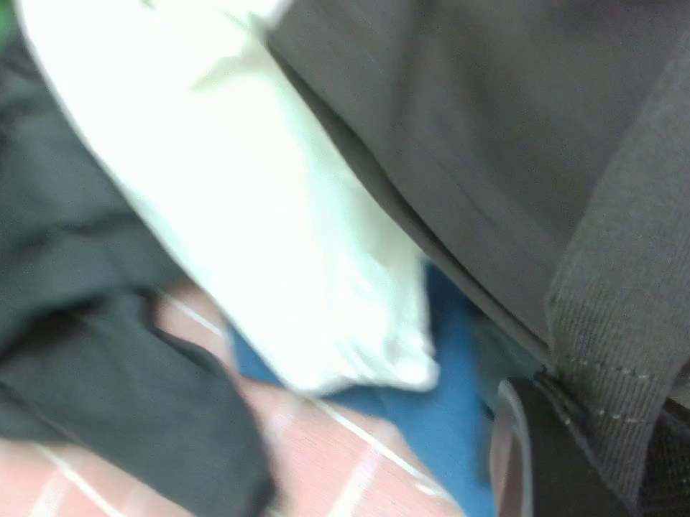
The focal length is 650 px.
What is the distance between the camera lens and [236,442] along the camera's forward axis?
0.746 ft

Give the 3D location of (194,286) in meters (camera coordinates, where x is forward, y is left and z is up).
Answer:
(0.273, 0.064, -0.012)

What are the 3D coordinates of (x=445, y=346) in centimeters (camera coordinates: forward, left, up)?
(22.2, -3.4, -3.0)

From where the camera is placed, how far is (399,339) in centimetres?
20.8

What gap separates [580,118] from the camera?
0.18 meters

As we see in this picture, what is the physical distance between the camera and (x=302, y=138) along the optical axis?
0.690 ft

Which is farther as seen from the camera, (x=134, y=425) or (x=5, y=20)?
(x=5, y=20)

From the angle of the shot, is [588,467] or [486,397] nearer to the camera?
[588,467]

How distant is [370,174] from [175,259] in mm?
103

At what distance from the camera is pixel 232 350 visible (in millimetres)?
261

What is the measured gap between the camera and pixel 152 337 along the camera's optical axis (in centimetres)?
25.0

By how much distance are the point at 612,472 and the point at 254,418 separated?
0.572 feet

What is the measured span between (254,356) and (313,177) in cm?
8.2

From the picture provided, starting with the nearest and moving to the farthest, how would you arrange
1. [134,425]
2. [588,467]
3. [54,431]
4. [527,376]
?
[588,467], [527,376], [134,425], [54,431]

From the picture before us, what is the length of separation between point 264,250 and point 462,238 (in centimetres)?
7.6

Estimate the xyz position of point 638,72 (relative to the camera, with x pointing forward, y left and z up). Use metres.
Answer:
(0.179, -0.079, 0.050)

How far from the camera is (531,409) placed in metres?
0.10

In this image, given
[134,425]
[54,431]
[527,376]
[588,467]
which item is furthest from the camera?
[54,431]

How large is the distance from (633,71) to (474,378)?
10.4 cm

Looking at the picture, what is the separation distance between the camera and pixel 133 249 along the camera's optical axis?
261mm

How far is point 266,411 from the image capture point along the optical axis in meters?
0.26

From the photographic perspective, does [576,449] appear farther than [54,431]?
No

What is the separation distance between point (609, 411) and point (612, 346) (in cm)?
1.3
